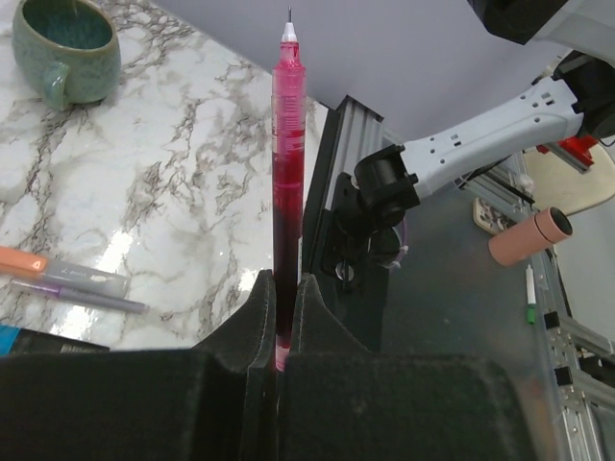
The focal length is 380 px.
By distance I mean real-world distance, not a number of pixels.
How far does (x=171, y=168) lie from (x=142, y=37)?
0.803 ft

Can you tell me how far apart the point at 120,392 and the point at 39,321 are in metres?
0.390

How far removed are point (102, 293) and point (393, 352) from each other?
368mm

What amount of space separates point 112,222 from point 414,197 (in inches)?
13.97

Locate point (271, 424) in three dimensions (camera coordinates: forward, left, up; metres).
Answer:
(0.069, 0.007, -0.035)

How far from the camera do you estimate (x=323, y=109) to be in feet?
2.334

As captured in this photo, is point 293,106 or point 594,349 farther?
point 594,349

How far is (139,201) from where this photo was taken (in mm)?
443

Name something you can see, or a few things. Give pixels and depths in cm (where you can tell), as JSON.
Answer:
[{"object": "teal mug", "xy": [67, 43]}, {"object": "red pen", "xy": [286, 154], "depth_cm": 10.9}]

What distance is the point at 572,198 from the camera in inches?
60.29

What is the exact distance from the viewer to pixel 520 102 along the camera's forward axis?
1.391 feet

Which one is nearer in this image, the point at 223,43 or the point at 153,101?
the point at 153,101

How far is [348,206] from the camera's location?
1.803 feet

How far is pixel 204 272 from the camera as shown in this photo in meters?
0.440

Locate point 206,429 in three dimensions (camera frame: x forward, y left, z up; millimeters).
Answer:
(43, 12, -23)

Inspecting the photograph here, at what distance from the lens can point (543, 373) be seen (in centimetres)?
66.2

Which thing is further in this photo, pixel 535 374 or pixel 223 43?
pixel 223 43

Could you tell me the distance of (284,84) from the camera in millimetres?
101
